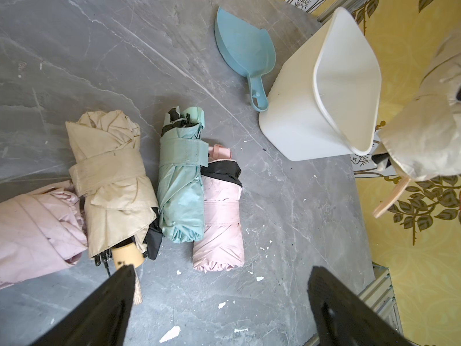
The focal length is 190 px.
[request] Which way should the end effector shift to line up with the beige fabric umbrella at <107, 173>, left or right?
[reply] left
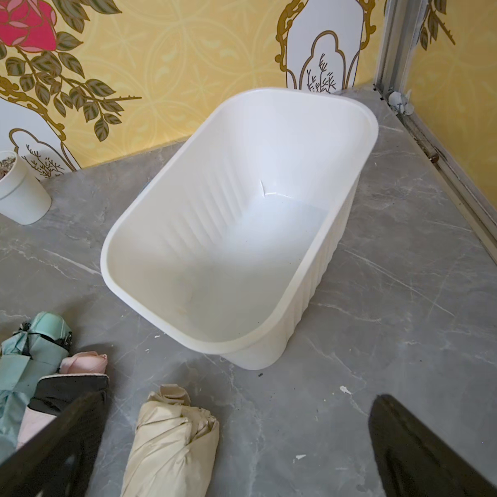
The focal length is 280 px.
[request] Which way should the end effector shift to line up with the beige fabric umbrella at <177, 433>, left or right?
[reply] left
